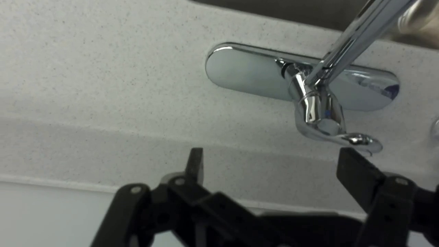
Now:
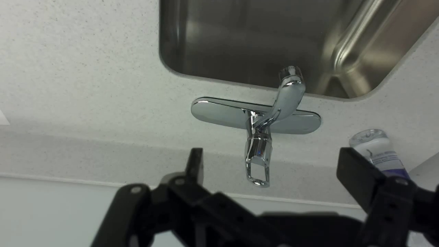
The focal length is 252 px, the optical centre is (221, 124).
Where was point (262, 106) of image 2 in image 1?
[314, 59]
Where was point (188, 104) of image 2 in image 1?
[201, 56]
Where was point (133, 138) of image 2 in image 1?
[118, 123]
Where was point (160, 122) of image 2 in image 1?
[158, 92]
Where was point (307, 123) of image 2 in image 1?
[376, 91]
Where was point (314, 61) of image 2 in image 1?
hidden
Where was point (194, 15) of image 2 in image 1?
out of view
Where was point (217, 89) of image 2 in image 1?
[248, 26]
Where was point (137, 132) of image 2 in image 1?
[124, 111]
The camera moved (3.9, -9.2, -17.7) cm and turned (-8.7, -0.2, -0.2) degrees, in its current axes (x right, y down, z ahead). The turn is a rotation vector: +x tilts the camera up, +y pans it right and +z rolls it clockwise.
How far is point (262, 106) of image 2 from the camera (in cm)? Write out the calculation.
In image 1: (314, 59)
Lens distortion: small
Without the rotation = (314, 59) rotated by (8.7, 0.2, 0.2) degrees = (320, 16)
Shift in y = 16 − 106 = -90 px
Pixels from centre = 16 − 124 = -108 px
Depth = (focal length × move down − pixels from centre × move ahead) ÷ shift = (252 × (-9.2) − (-108) × (-17.7)) ÷ (-90) = (-2318.4 − 1911.6) ÷ (-90) = -4230 ÷ (-90) = 47.0 cm
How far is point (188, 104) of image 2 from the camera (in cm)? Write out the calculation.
In image 1: (201, 56)
Lens distortion: small
Without the rotation = (201, 56) rotated by (8.7, 0.2, 0.2) degrees = (201, 13)
Shift in y = 13 − 104 = -91 px
Pixels from centre = 13 − 124 = -111 px
Depth = (focal length × move down − pixels from centre × move ahead) ÷ shift = (252 × (-9.2) − (-111) × (-17.7)) ÷ (-91) = (-2318.4 − 1964.7) ÷ (-91) = -4283.1 ÷ (-91) = 47.1 cm
